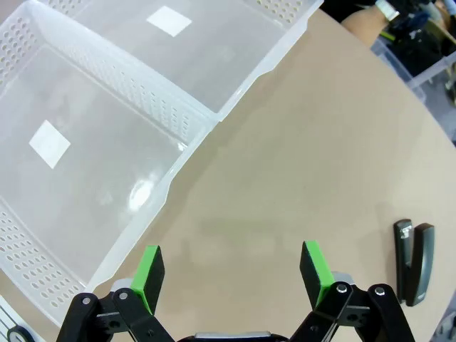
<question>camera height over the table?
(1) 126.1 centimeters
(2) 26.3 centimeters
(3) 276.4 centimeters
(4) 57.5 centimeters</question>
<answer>(2) 26.3 centimeters</answer>
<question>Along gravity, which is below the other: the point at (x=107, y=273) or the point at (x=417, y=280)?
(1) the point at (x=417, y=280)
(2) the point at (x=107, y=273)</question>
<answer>(1) the point at (x=417, y=280)</answer>
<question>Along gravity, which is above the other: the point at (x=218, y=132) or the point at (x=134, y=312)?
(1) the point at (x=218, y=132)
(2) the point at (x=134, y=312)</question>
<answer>(2) the point at (x=134, y=312)</answer>
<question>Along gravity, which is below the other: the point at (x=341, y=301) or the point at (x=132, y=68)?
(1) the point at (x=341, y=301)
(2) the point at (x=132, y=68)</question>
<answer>(2) the point at (x=132, y=68)</answer>
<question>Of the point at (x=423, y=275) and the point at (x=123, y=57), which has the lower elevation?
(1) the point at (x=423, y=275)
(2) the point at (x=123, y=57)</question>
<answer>(1) the point at (x=423, y=275)</answer>
